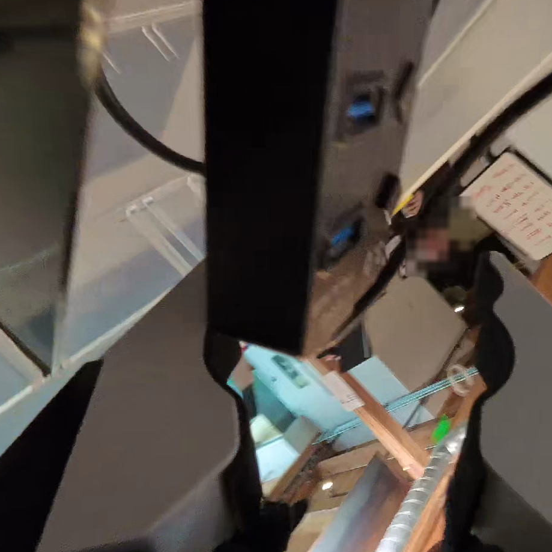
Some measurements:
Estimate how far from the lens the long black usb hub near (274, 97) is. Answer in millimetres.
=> 73 millimetres
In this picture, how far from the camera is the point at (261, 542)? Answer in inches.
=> 5.0 inches
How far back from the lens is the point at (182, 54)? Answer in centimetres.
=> 18.2 centimetres
